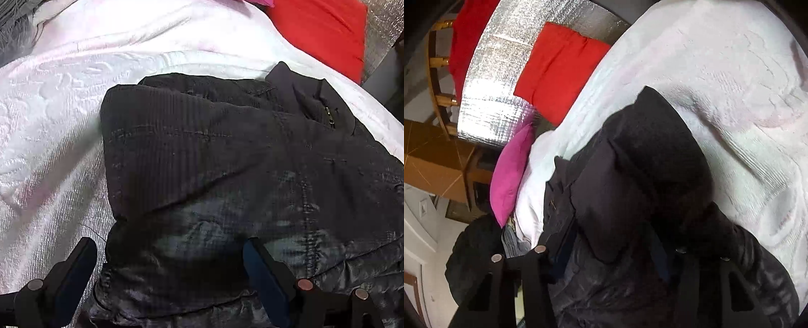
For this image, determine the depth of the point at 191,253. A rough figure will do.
109 millimetres
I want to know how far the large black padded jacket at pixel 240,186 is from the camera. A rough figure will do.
131 millimetres
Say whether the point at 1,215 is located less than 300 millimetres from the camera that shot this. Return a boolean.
true
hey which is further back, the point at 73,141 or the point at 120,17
the point at 120,17
